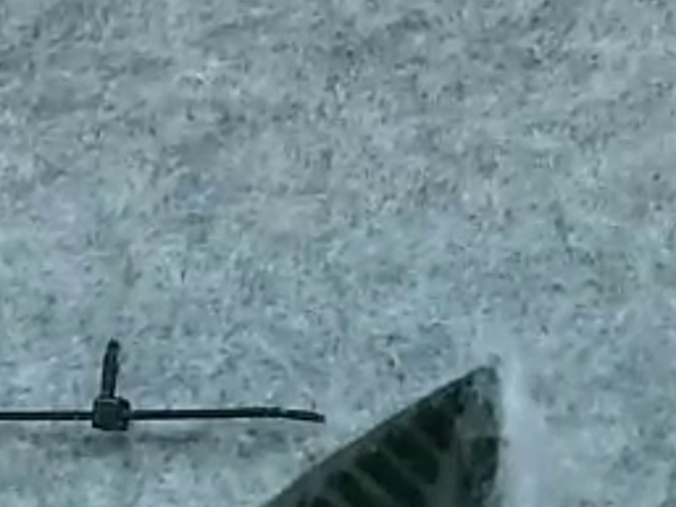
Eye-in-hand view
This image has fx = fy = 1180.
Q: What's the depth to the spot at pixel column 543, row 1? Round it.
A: 0.18 m
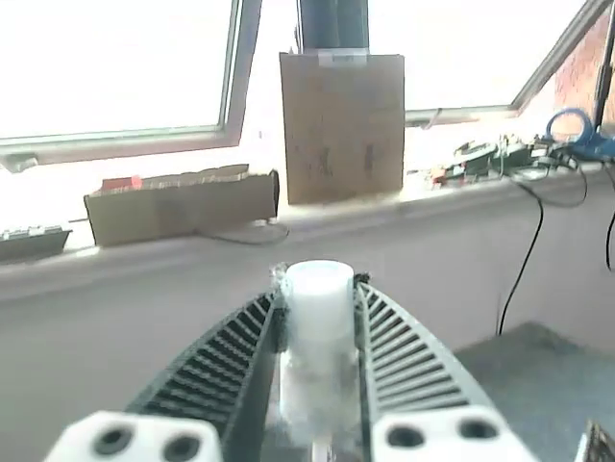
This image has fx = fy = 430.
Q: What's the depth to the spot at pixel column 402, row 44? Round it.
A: 1.16 m
